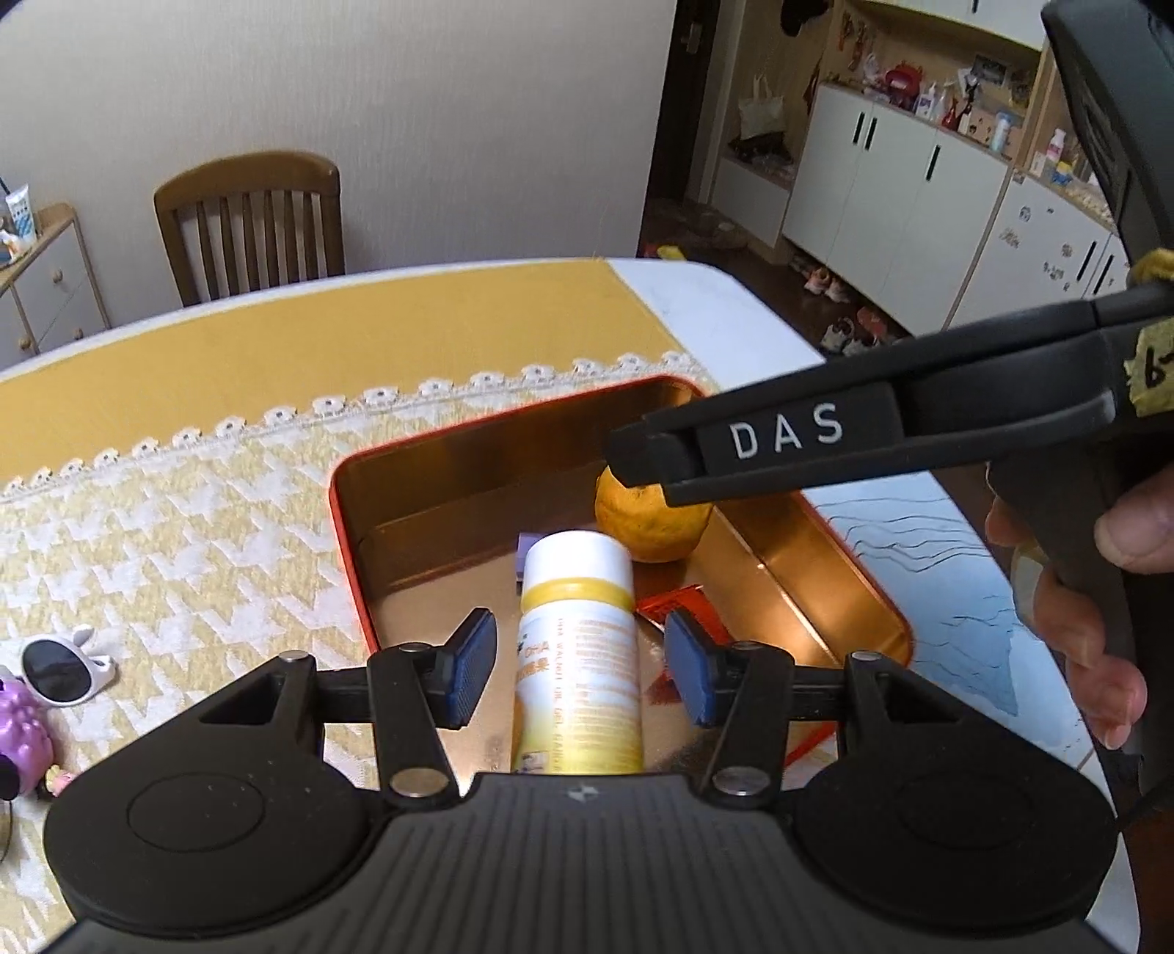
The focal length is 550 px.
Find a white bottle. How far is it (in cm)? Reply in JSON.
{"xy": [577, 693], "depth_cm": 17.2}
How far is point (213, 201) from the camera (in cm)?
79.2
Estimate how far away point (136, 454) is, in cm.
28.2
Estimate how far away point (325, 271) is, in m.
0.895
